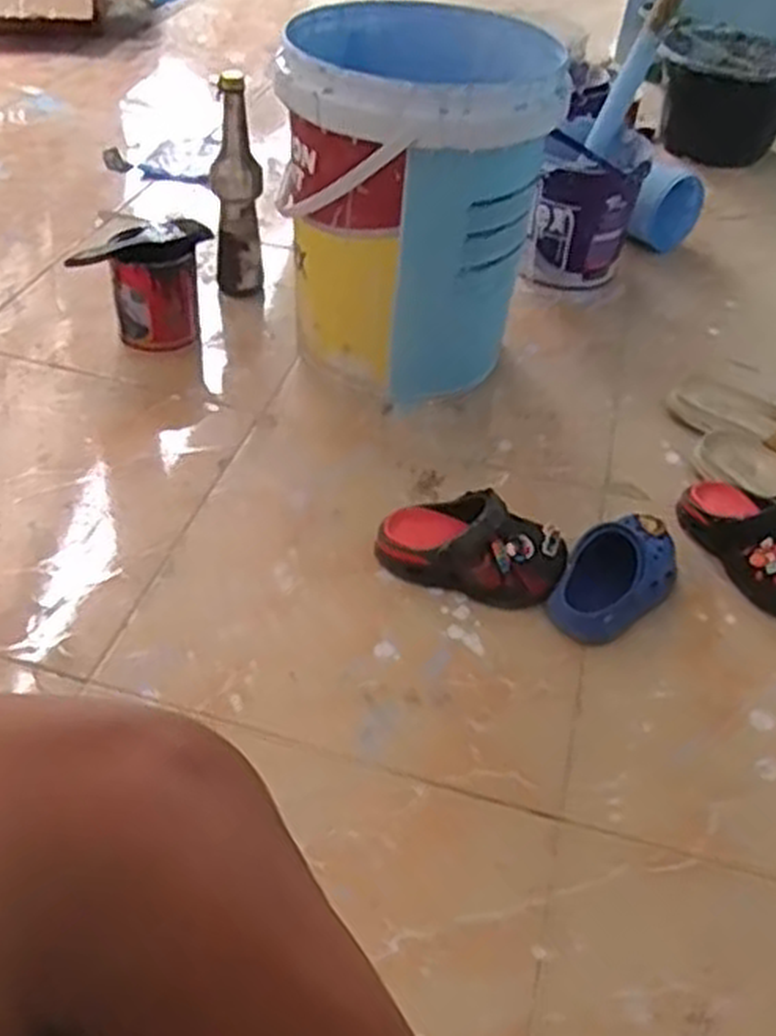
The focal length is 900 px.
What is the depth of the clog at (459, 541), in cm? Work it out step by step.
Edge pixels: (382, 520), (563, 573)
Actual size: about 18.2 cm
Size in the image = sqrt((563 - 382)^2 + (573 - 520)^2) = 189 px
Depth = focal length * actual size / size in the image = 900 * 18.2 / 189 = 86.7 cm
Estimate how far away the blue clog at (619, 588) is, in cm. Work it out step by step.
Edge pixels: (552, 623), (669, 532)
Actual size: about 14.1 cm
Size in the image = sqrt((669 - 552)^2 + (623 - 532)^2) = 148 px
Depth = focal length * actual size / size in the image = 900 * 14.1 / 148 = 85.7 cm
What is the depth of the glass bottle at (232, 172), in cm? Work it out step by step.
Edge pixels: (227, 71), (246, 298)
Actual size: about 30.3 cm
Size in the image = sqrt((246 - 227)^2 + (298 - 71)^2) = 228 px
Depth = focal length * actual size / size in the image = 900 * 30.3 / 228 = 119.6 cm
